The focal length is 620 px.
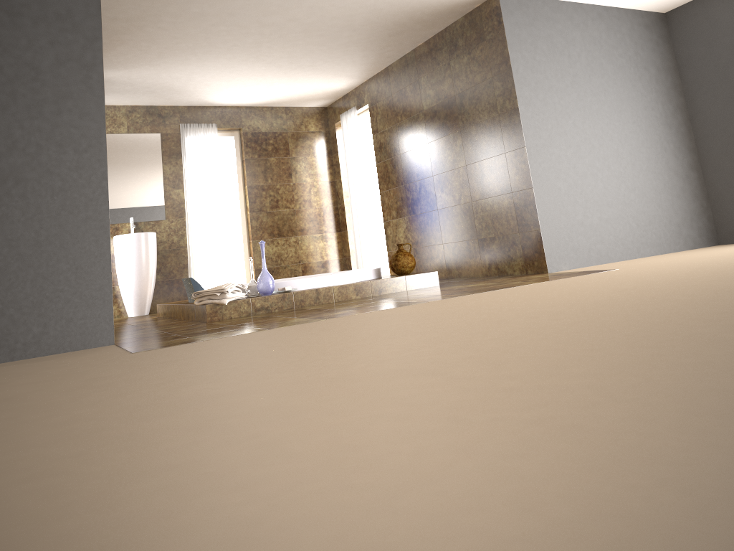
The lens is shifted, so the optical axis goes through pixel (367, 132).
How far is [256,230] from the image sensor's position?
7981 millimetres

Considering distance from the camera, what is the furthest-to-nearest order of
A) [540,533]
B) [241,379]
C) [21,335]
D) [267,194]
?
1. [267,194]
2. [21,335]
3. [241,379]
4. [540,533]

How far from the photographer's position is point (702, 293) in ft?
7.92

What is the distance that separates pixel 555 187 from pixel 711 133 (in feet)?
6.98

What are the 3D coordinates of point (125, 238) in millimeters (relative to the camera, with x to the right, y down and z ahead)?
(-2676, 1168, 6853)

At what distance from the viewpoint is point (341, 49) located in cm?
658

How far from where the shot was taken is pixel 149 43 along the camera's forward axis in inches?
227

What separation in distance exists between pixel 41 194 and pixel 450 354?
2760 mm

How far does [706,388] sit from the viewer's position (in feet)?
3.51

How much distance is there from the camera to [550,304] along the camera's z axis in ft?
8.94

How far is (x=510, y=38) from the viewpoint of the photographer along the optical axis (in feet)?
18.2

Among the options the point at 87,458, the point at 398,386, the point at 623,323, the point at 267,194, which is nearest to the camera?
the point at 87,458

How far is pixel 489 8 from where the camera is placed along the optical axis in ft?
18.8

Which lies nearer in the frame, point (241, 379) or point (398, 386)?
point (398, 386)

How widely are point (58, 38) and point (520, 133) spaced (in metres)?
3.64

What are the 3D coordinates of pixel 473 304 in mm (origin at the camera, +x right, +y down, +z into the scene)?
(548, 882, 3187)

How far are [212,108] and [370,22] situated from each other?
3064mm

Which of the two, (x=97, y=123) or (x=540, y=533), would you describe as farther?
(x=97, y=123)

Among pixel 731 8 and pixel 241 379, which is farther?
pixel 731 8

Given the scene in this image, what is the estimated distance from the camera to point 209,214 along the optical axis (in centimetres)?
771

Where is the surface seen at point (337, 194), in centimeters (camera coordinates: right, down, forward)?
(-41, 86, 862)

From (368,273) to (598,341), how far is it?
377 centimetres

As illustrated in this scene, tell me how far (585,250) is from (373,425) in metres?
4.68
